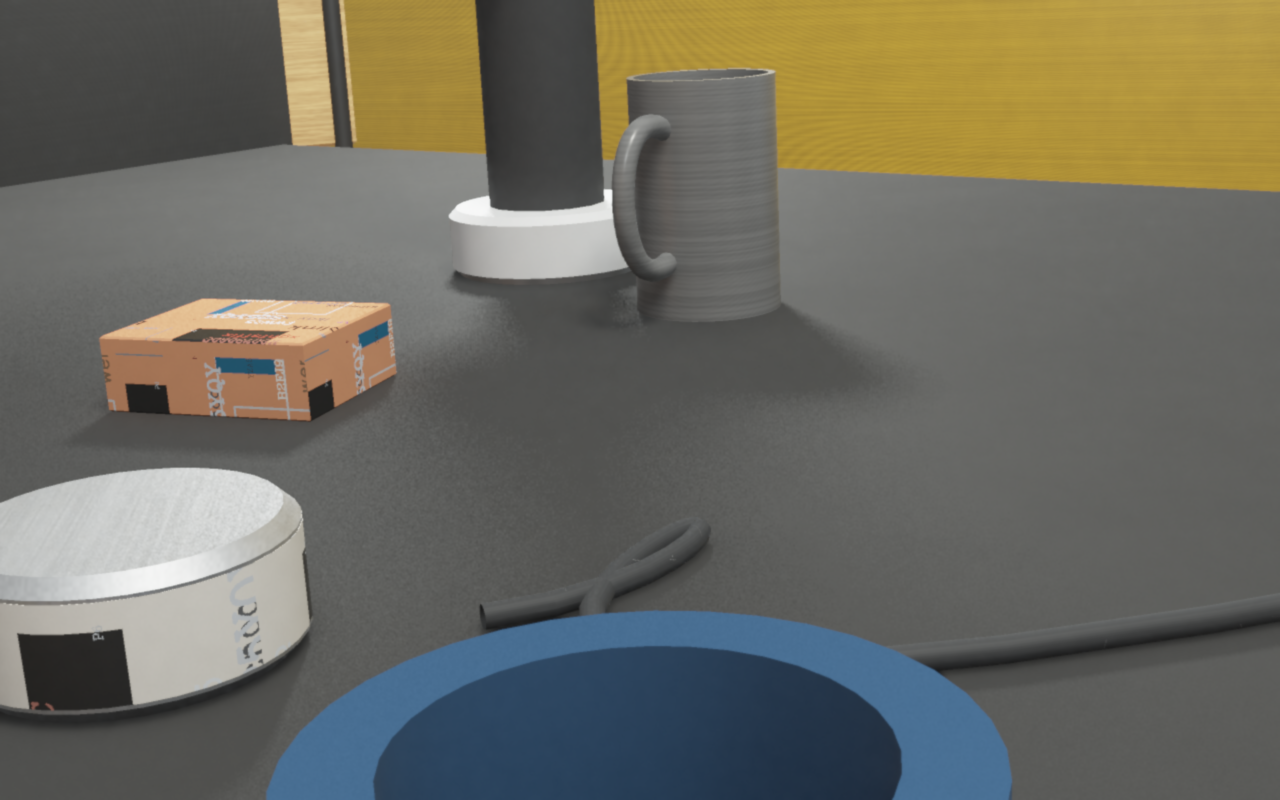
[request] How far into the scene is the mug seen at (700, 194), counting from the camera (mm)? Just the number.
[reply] 706
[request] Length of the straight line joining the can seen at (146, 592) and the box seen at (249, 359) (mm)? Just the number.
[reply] 250
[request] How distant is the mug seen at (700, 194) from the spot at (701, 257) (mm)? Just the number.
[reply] 28
